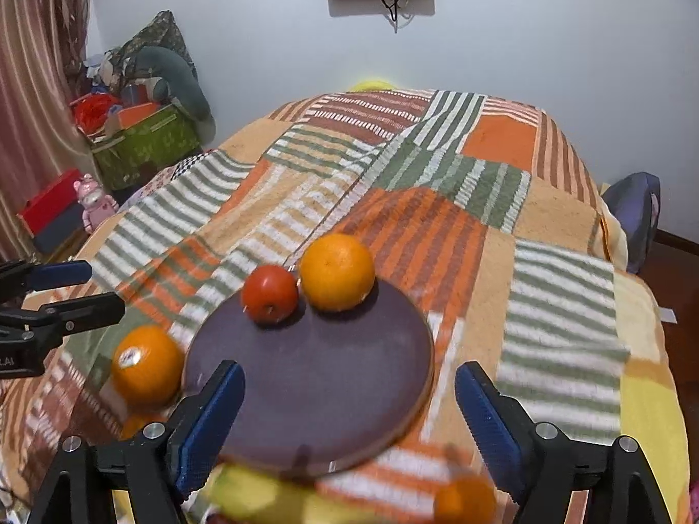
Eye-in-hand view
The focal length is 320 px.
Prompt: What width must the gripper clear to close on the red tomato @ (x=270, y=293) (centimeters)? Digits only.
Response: 5.0

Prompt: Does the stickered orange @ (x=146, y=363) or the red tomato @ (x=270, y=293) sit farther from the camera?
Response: red tomato

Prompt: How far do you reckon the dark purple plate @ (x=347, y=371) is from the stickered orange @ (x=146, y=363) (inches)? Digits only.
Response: 5.9

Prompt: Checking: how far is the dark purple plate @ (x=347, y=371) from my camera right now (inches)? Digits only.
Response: 9.0

